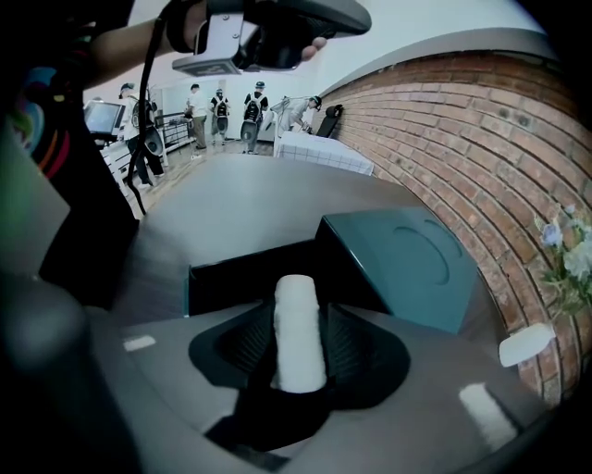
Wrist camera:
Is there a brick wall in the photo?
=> Yes, a brick wall is visible on the right side.
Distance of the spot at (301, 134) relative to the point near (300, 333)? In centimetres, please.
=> Estimated: 145.8 cm.
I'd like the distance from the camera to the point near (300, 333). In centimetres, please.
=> The point near (300, 333) sits about 8.4 cm away.
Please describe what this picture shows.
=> A fisheye view shows a teal box and a white object near dark gripper parts over a grey table, with a brick wall and flowers on the right and several people standing in the background.
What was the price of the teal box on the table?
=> The photo cannot show its price.
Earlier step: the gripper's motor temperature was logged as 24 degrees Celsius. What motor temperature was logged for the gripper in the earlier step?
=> The logged motor temperature was 24 degrees Celsius.
